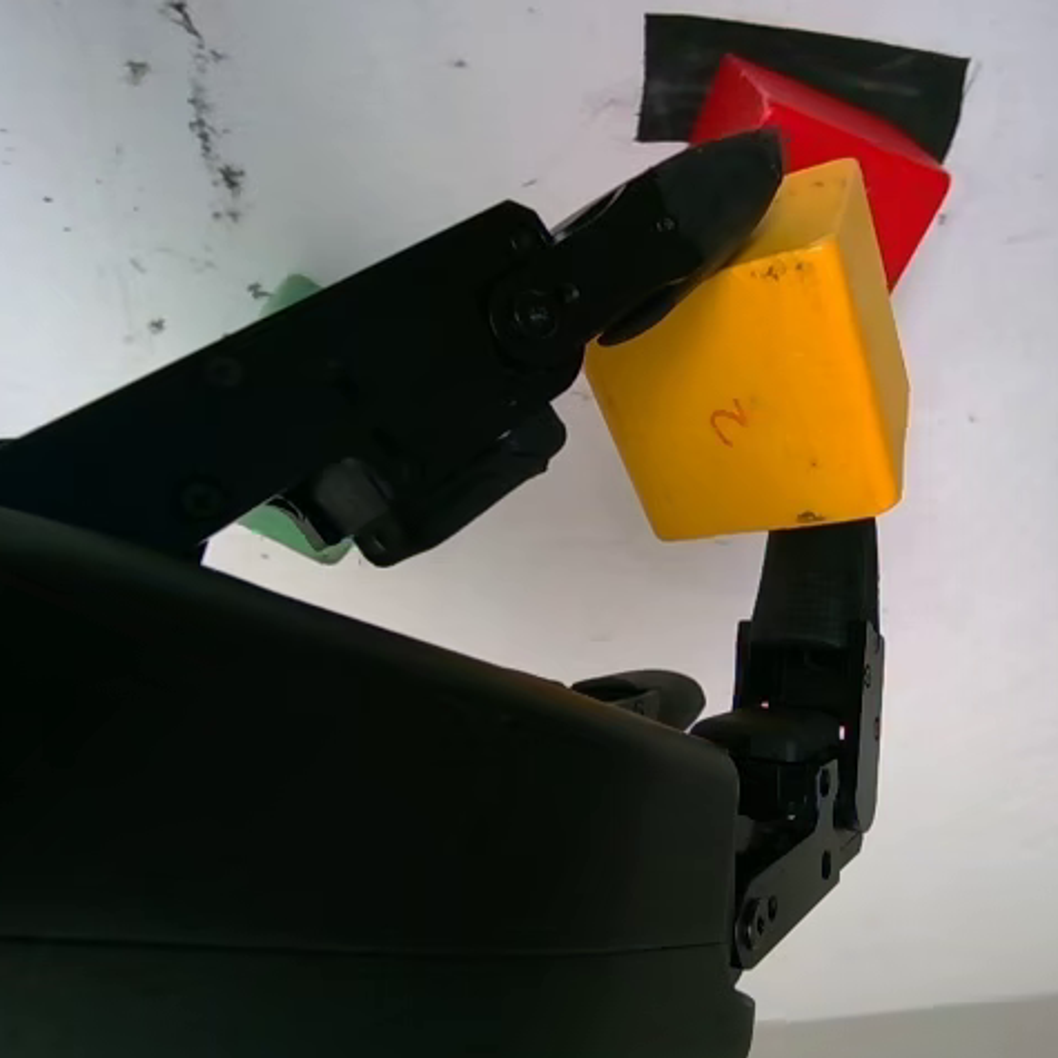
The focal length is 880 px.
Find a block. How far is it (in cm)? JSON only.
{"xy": [749, 99], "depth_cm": 19.0}
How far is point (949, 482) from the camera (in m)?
0.316
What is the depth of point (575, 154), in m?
0.227
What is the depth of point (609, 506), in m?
0.301
